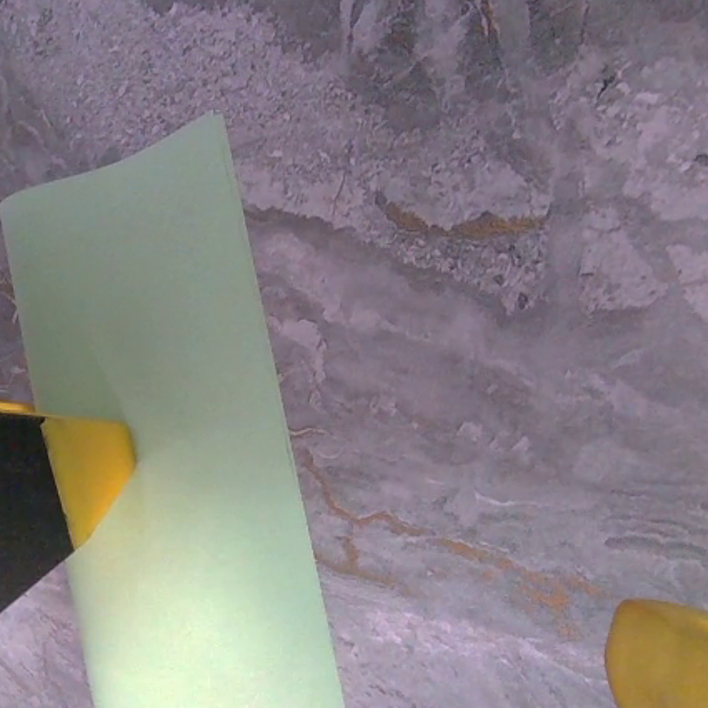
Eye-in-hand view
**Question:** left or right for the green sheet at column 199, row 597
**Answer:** left

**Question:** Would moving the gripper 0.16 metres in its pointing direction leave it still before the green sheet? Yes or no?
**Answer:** no

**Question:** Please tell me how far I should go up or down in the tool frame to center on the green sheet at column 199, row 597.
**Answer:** 0.078 metres down

